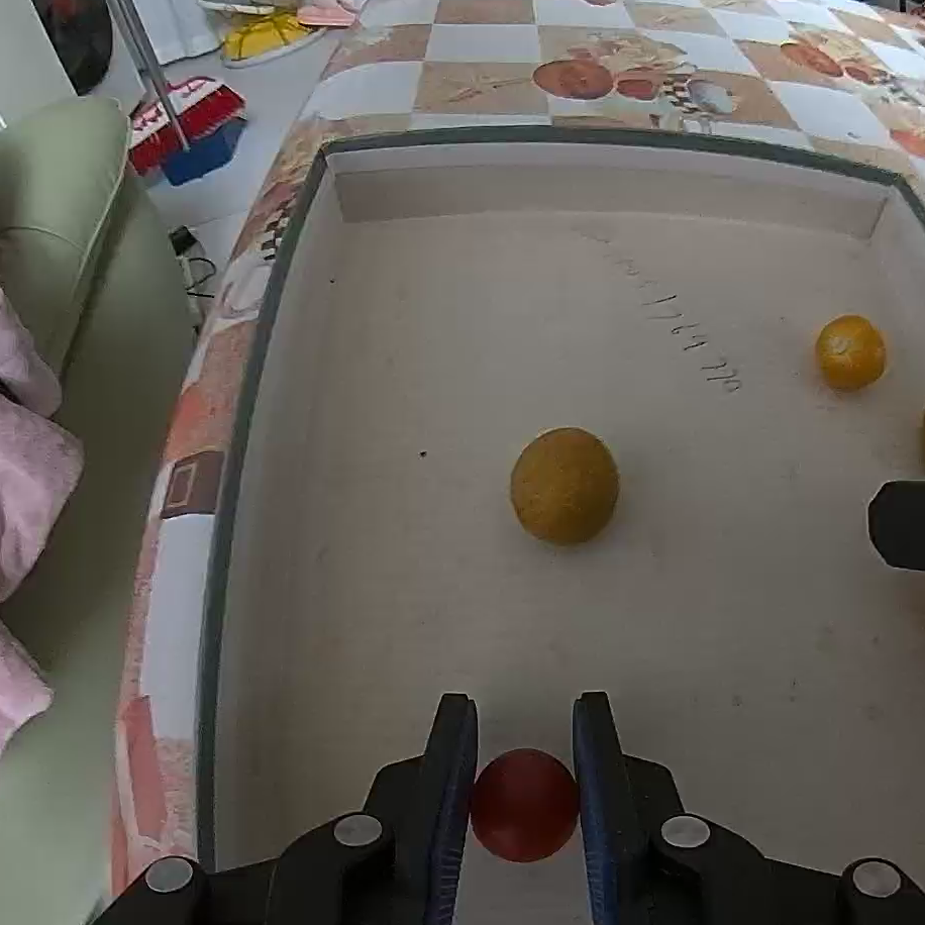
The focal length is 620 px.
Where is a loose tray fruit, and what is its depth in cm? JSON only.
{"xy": [564, 485], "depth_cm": 13.4}
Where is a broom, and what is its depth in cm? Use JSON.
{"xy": [189, 115], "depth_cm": 96.8}
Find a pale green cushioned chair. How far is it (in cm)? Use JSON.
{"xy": [47, 195], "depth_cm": 40.3}
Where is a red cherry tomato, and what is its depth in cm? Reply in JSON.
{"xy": [523, 817], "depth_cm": 10.3}
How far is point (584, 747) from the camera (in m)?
0.100
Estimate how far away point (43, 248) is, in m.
0.403
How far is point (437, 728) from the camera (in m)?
0.103
